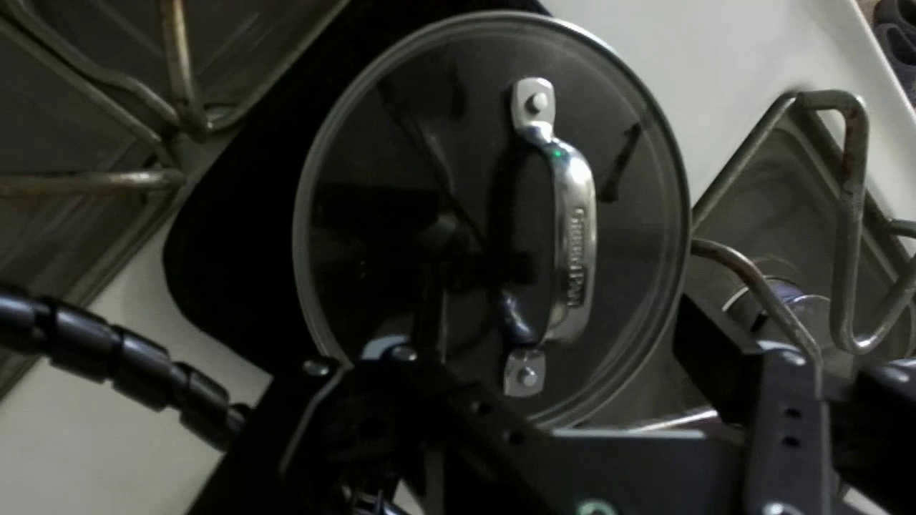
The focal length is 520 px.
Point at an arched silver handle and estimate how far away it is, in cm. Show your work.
Position in the image: (532, 91)
Opposite edges: (543, 78), (577, 336)
Apparent size = √((577 − 543)² + (336 − 78)²) = 260 px
Actual size ≈ 9.1 cm
Distance from the camera = focal length × actual size / apparent size = 520 × 9.1 / 260 = 18.2 cm
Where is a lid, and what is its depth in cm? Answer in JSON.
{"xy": [444, 262], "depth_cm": 18.5}
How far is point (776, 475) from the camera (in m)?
0.07
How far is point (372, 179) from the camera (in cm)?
17.4
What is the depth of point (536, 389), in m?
0.21
